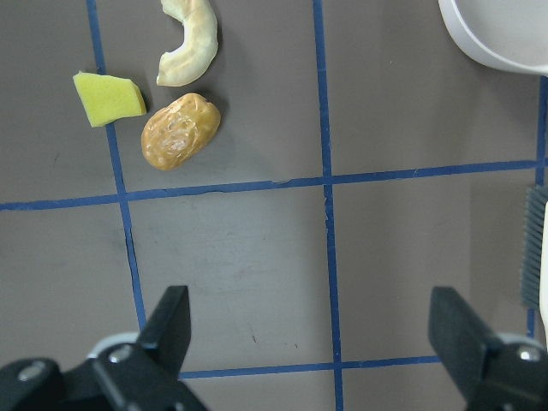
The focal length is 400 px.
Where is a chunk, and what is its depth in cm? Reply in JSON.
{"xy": [181, 130], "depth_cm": 39.8}
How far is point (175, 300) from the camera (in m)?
0.128
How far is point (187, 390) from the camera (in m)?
0.086
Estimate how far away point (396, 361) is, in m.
0.481
